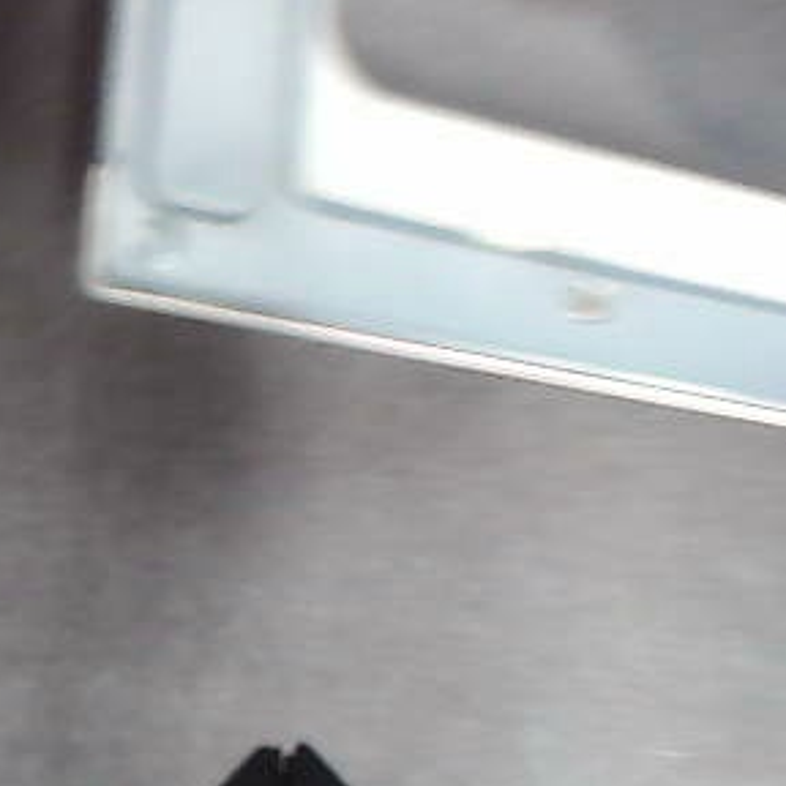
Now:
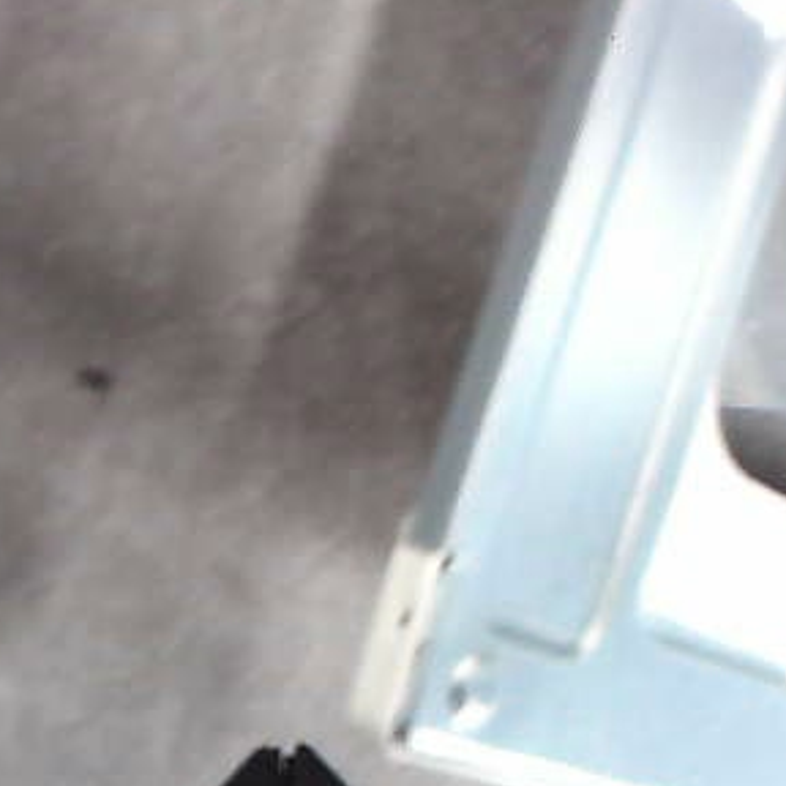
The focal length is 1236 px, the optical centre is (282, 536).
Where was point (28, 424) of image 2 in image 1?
out of view
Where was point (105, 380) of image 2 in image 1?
out of view
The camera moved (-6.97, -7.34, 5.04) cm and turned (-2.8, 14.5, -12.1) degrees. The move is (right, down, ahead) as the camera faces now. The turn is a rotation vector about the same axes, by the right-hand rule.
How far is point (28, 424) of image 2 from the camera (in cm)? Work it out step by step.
Match in image 1: out of view, so can't triangulate
Depth by eye ≈ 13.6 cm
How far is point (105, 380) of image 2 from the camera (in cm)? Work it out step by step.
Match in image 1: out of view, so can't triangulate
Depth by eye ≈ 14.0 cm
